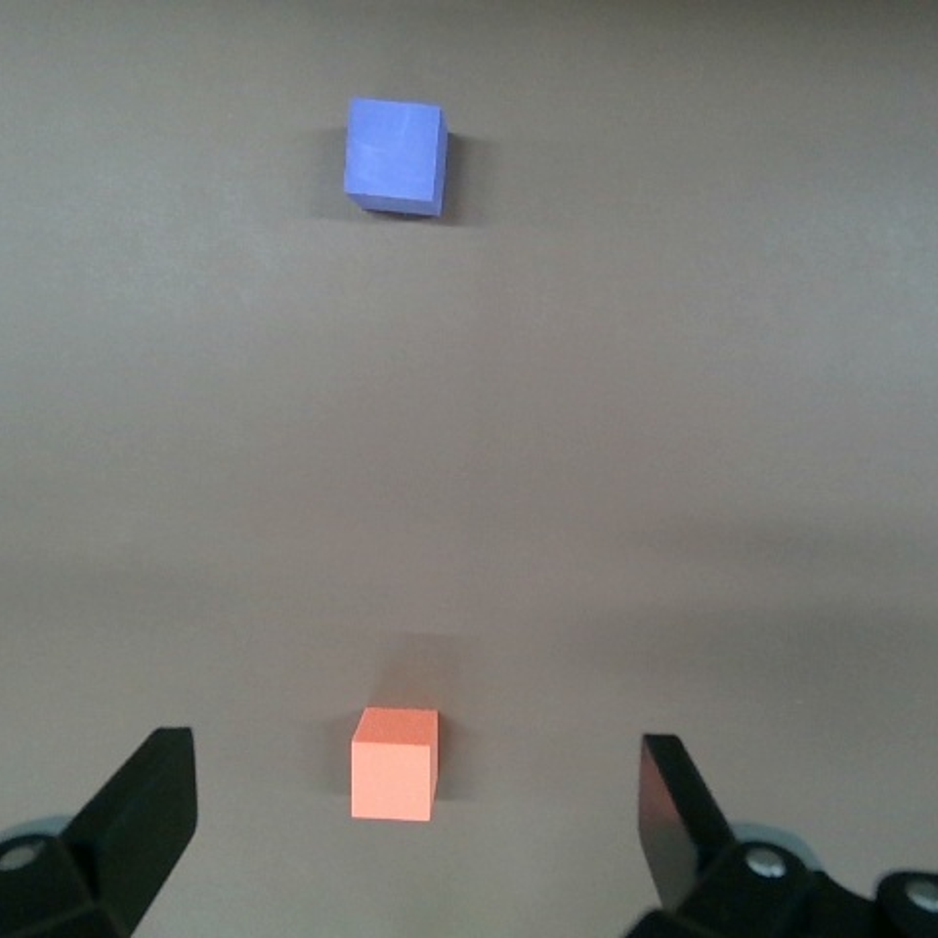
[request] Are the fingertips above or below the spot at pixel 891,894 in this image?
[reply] above
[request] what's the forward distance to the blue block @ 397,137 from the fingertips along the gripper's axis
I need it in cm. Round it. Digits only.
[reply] 36
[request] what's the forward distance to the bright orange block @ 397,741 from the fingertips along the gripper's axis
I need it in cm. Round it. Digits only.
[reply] 39
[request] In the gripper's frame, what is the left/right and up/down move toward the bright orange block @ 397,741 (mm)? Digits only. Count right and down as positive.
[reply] (-43, 191)
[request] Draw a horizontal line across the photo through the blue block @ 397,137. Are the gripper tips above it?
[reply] no
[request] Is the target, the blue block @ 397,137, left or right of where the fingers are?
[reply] left
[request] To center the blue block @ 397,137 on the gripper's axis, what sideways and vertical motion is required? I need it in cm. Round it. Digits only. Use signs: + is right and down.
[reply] (-4, -24)
